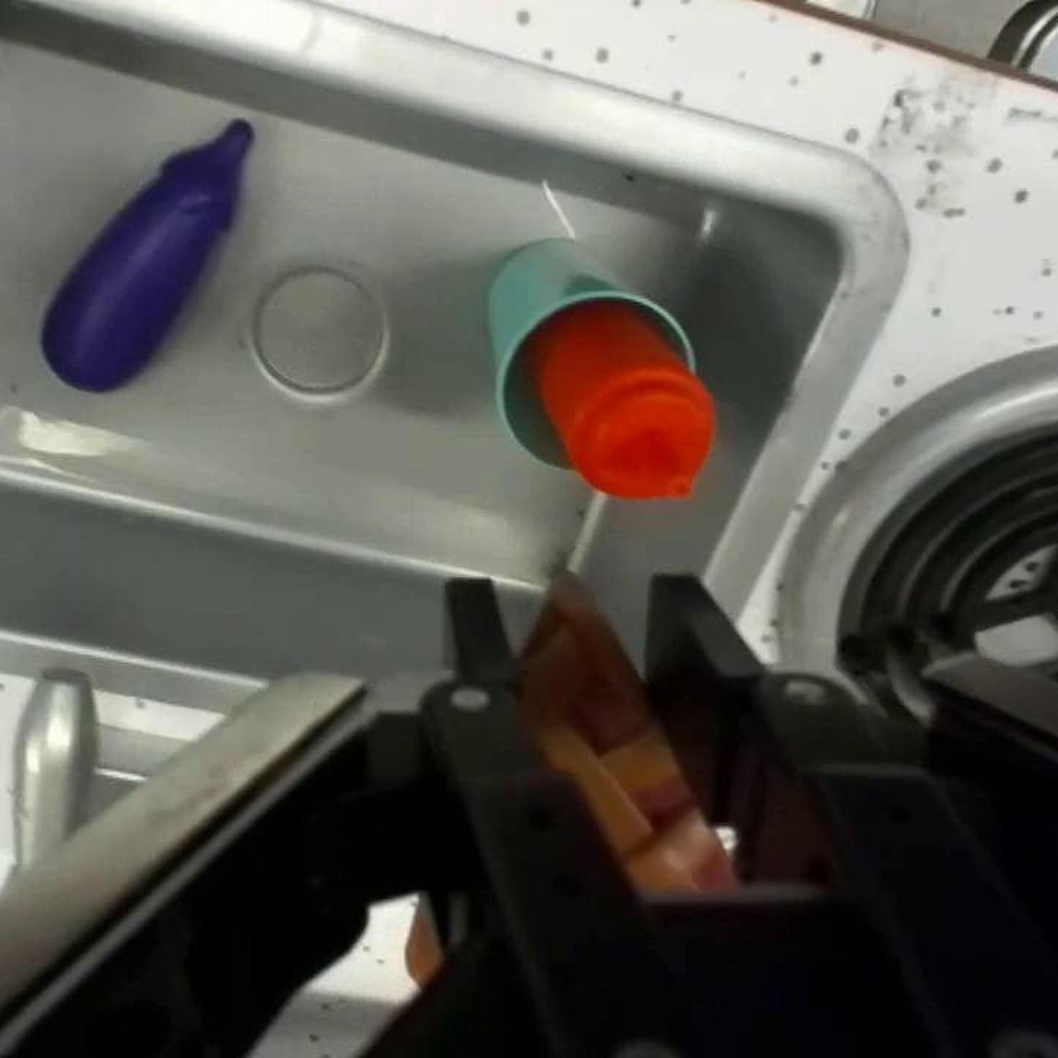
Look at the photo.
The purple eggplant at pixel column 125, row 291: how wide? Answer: 2.8 cm
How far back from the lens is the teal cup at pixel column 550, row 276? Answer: 28.4 cm
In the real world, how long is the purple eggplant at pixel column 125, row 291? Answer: 8.7 cm
